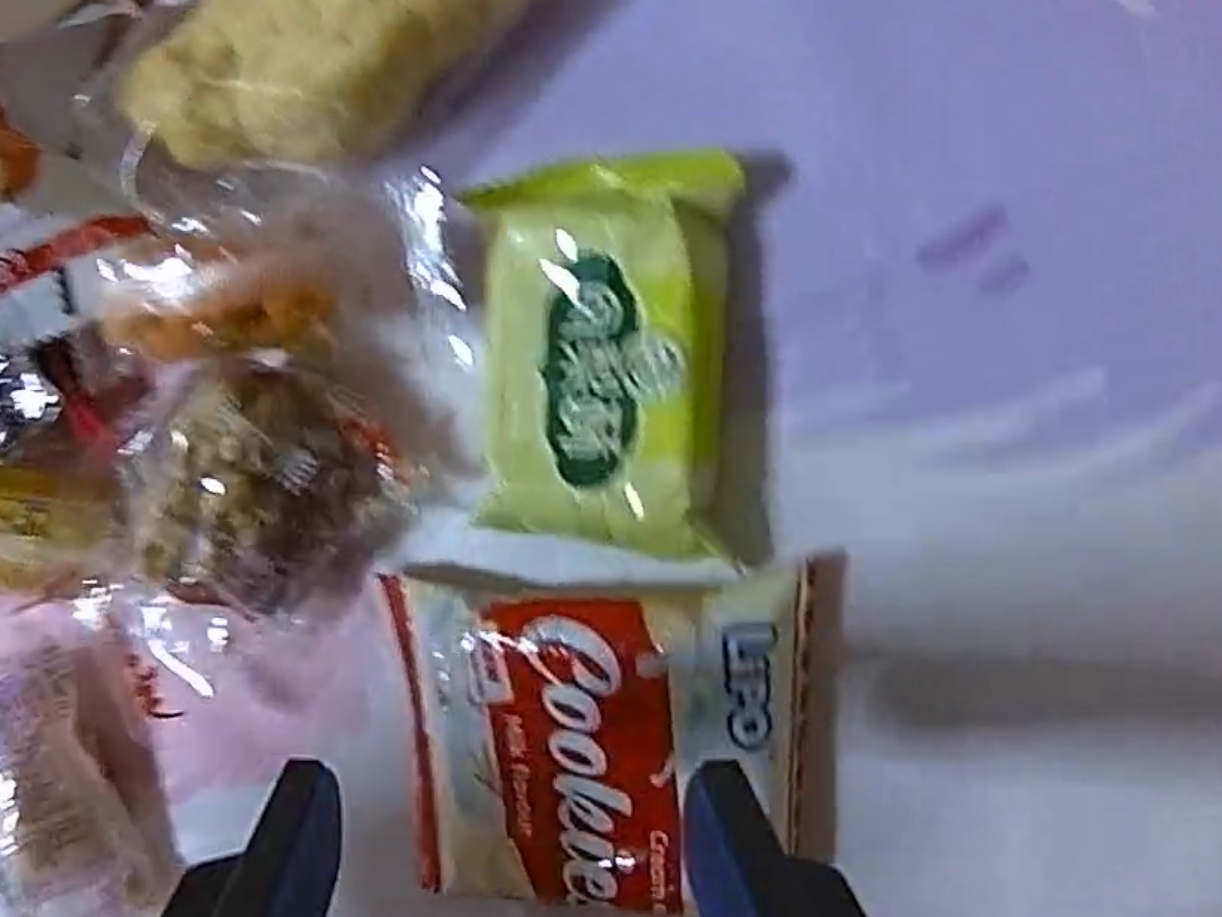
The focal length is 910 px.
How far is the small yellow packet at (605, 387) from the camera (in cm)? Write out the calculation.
Actual size ≈ 6.5 cm
Edge pixels: (605, 160), (605, 542)
Size in the image = 542 - 160 = 382 px
Distance from the camera = focal length × actual size / size in the image = 910 × 6.5 / 382 = 15.5 cm
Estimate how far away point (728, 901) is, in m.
0.093
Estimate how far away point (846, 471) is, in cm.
14.6
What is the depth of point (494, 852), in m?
0.179
